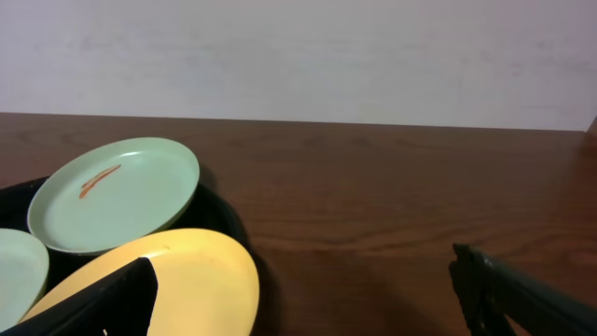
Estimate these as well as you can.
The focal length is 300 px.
lateral move to align with the yellow plate near (173, 279):
Left 10.7 cm.
tool tip to the yellow plate near (173, 279) along axis:
12.4 cm.
